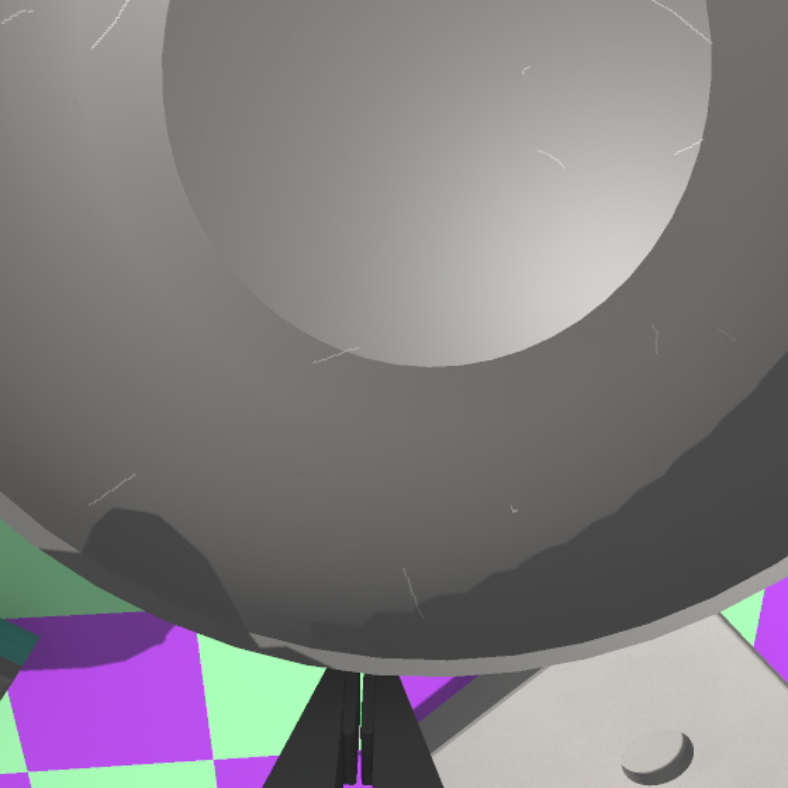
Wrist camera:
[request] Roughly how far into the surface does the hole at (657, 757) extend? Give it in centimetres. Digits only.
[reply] 0.3
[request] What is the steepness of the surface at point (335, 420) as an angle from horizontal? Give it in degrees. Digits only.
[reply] 33
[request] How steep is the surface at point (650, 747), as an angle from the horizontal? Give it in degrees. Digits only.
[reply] 0
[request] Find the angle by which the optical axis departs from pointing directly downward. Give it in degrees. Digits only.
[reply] 20
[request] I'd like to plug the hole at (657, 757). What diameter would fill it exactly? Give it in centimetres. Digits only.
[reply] 1.7
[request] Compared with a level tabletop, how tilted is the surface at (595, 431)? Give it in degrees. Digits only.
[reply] 34
